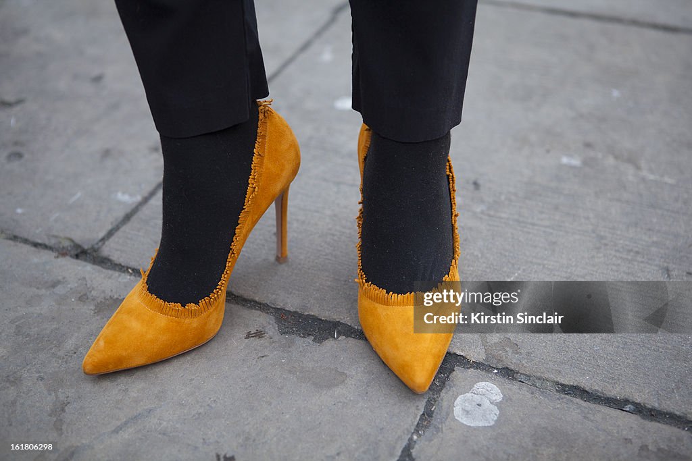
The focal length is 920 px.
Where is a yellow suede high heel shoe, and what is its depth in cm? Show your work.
Position in the image: (204, 318)
Opposite edges: (98, 374), (297, 144)
Size in the image = √((297 − 98)² + (374 − 144)²) = 304 px
Real size ≈ 22.5 cm
Depth = focal length × real size / size in the image = 920 × 22.5 / 304 = 68.1 cm
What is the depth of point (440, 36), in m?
0.604
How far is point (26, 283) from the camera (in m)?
0.756
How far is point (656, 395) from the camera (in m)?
0.661
